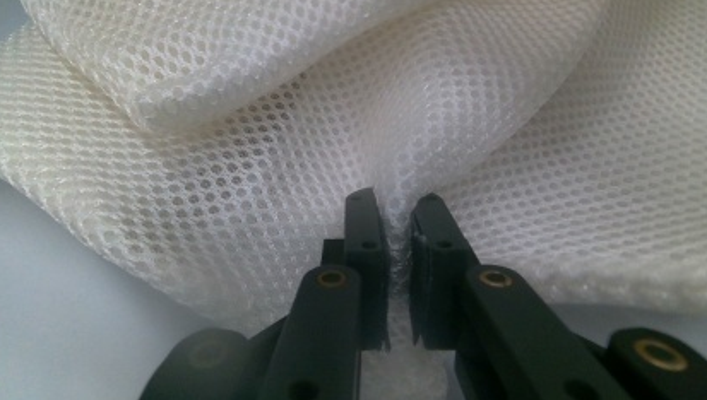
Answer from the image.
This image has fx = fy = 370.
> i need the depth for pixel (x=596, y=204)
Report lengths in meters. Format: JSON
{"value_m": 0.106}
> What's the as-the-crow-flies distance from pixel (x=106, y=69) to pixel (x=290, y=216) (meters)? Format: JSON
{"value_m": 0.058}
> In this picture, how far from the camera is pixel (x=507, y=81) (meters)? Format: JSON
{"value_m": 0.098}
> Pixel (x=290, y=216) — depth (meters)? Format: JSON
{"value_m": 0.101}
